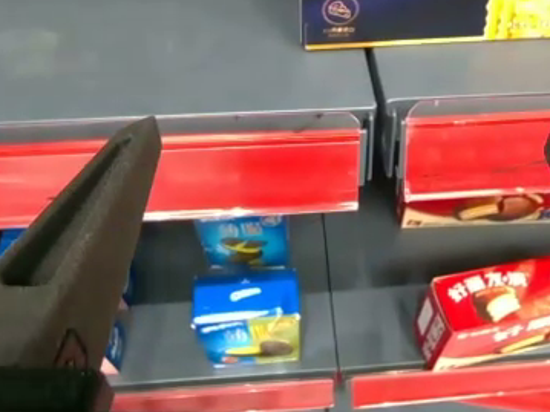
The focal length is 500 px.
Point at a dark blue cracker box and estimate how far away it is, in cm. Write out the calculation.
Pixel: (247, 304)
Opposite edges: (193, 322), (299, 314)
Size in the image = √((299 − 193)² + (322 − 314)²) = 106 px
Physical size ≈ 9.4 cm
Distance = focal length × physical size / size in the image = 500 × 9.4 / 106 = 44.3 cm
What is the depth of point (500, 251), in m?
0.620
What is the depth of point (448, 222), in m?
0.640
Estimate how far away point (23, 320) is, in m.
0.069
